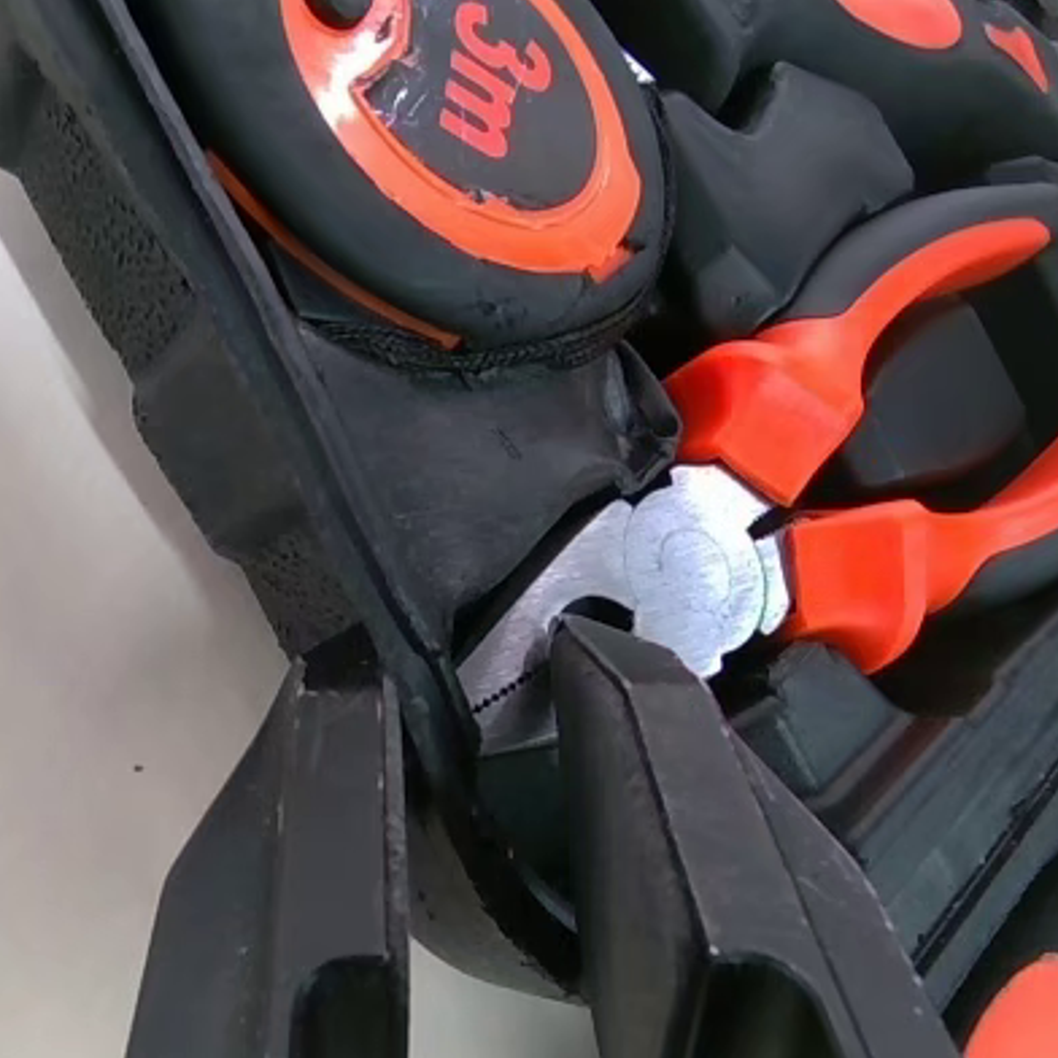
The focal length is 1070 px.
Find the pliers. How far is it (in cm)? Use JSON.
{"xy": [694, 560], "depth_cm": 11.7}
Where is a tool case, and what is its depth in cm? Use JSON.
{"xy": [390, 465], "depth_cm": 10.1}
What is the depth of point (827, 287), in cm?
13.3
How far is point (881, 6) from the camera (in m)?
0.144
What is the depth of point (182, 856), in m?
0.072
